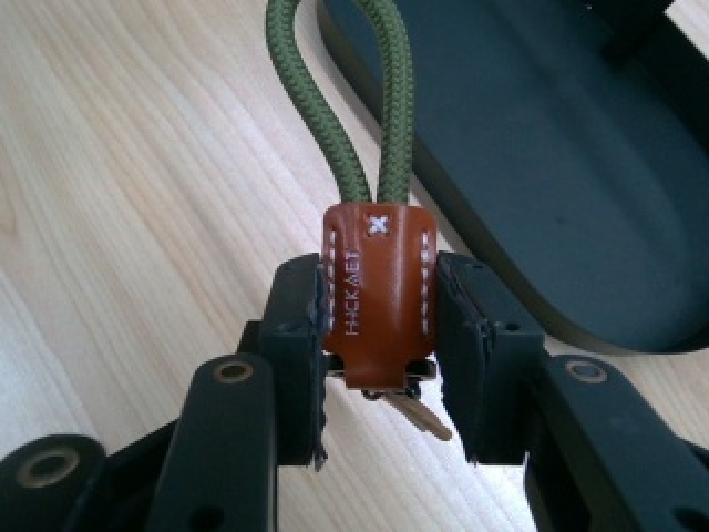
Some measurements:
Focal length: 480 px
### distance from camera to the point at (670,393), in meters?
roughly 0.240 m

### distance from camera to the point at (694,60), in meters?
roughly 0.254 m

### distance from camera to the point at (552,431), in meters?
roughly 0.067 m

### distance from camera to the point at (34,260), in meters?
roughly 0.224 m

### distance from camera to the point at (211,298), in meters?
roughly 0.228 m

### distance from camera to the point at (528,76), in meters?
roughly 0.274 m

